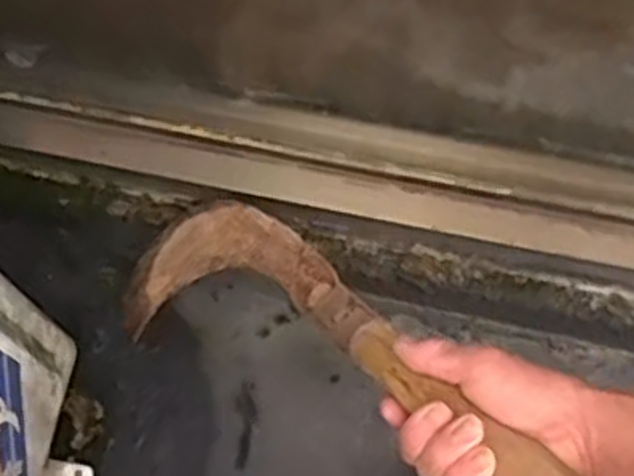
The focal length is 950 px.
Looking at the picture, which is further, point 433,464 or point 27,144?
point 27,144

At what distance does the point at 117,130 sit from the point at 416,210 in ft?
0.772

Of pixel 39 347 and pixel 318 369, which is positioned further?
pixel 318 369

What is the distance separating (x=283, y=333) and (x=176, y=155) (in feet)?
0.538

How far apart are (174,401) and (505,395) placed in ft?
1.142

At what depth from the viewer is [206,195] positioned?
73.7 cm

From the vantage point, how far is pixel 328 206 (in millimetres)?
720

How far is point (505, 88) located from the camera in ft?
2.788

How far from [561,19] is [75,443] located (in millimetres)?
566

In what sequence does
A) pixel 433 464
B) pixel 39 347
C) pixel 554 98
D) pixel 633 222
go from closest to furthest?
pixel 433 464 < pixel 39 347 < pixel 633 222 < pixel 554 98

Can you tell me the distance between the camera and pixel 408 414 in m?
0.523

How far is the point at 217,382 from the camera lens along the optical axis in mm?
751

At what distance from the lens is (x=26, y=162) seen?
0.756 metres

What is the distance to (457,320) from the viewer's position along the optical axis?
2.480ft

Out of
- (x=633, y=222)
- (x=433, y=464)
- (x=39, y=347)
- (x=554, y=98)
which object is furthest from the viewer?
(x=554, y=98)

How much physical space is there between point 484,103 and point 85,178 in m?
0.355

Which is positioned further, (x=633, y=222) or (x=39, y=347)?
(x=633, y=222)

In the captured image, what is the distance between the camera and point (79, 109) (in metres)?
0.726

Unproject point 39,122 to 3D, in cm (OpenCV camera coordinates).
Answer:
(-21.5, -8.9, 73.5)

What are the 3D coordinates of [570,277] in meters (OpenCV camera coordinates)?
(0.191, 0.029, 0.710)

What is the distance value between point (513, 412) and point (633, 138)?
42.2 cm

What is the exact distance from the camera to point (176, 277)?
0.699 meters

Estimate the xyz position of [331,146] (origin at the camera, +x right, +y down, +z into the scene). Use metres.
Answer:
(0.011, -0.068, 0.706)
